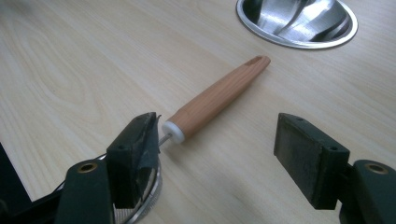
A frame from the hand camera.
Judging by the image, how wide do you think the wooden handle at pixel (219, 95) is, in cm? ~2.2 centimetres
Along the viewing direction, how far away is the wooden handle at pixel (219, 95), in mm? ~159 millimetres
